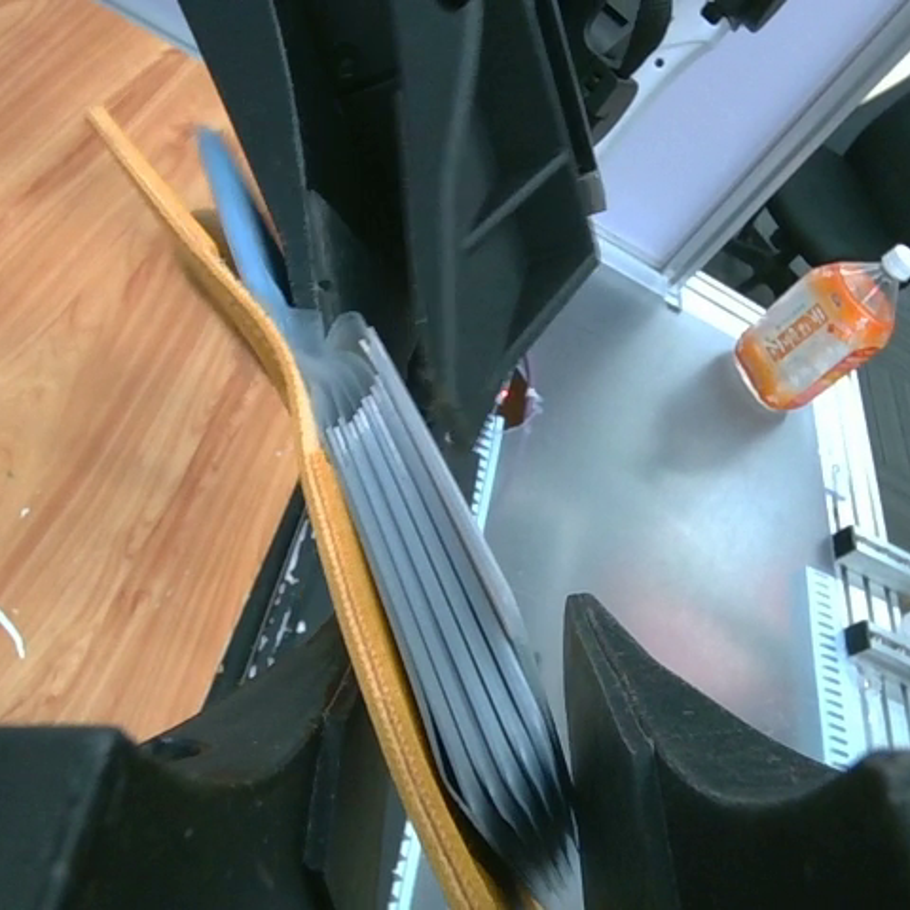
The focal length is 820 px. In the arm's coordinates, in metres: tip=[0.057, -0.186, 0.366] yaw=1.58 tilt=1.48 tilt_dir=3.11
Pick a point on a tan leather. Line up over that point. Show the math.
Tan leather: pixel (406, 728)
Where the gripper would land: (166, 849)
Error right in the image ≈ -0.021 m, after correcting for the viewing angle (in raw pixels, the point is right of the landing spot)
Error up in the image ≈ -0.040 m, after correcting for the viewing angle (in raw pixels, the point is above the landing spot)
Image right, in the arm's axes = (cos(yaw), sin(yaw)) = (cos(1.58), sin(1.58)) = (-0.009, 1.000)
Image up, in the arm's axes = (-sin(yaw), cos(yaw)) = (-1.000, -0.009)
Move = error right × image right + error up × image up = -0.021 × (-0.009, 1.000) + (-0.040) × (-1.000, -0.009) = (0.040, -0.021) m
Target = tip + move = (0.057, -0.186) + (0.040, -0.021) = (0.097, -0.207) m
Distance to move = √(0.040² + (-0.021)²) = 0.045 m
Lined up before moving (within 0.02 m)? 0.045 ≥ 0.02, so no
